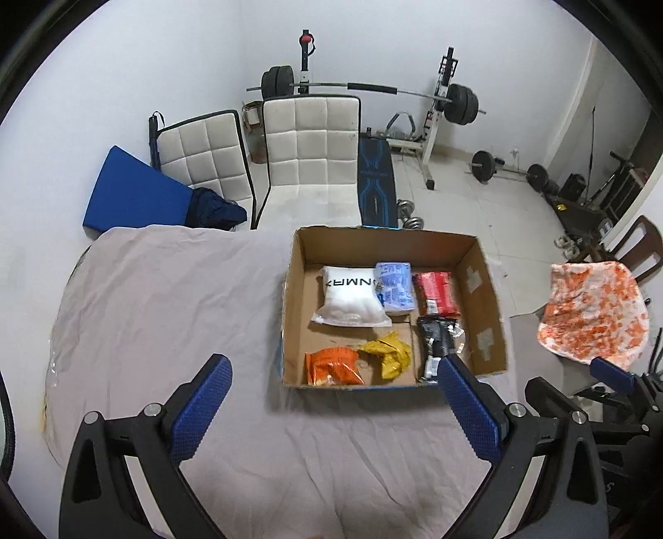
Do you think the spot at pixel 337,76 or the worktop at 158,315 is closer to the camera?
the worktop at 158,315
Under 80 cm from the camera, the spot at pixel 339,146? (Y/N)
N
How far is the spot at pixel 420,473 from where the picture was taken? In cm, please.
31.3 cm
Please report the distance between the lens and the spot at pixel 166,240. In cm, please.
53.9 cm
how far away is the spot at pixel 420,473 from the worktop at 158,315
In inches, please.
22.9 in
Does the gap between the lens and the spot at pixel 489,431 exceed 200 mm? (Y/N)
N
